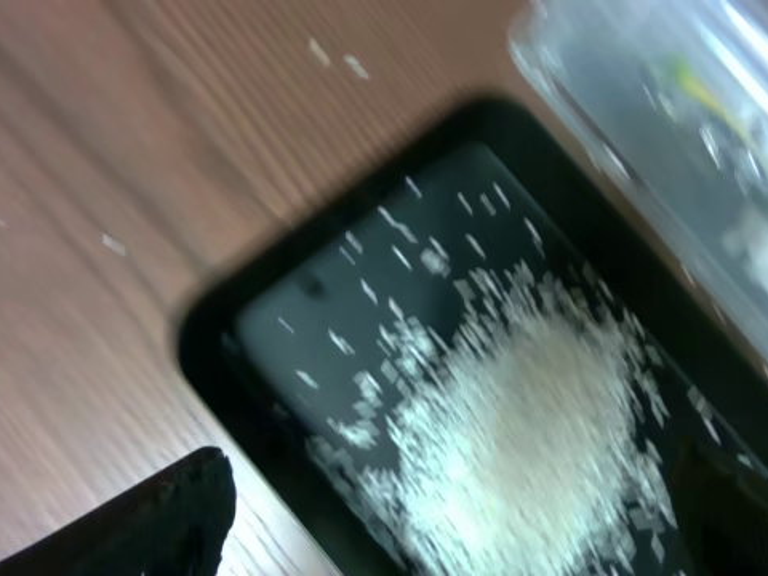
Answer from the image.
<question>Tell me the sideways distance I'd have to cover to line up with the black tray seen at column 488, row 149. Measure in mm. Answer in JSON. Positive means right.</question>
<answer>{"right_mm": 22}</answer>
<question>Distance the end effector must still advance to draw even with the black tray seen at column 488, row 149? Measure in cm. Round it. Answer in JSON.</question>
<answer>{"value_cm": 21}</answer>
